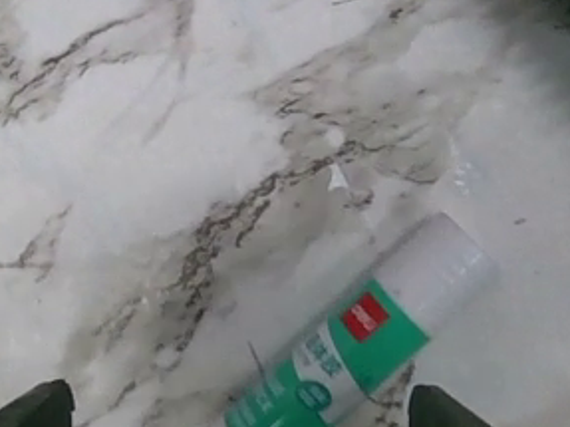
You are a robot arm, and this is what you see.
the point at column 122, row 92 depth value (meters) = 0.188
camera-to-point at column 153, row 149 distance (meters) = 0.188
the point at column 370, row 241 distance from viewpoint (meters) = 0.185
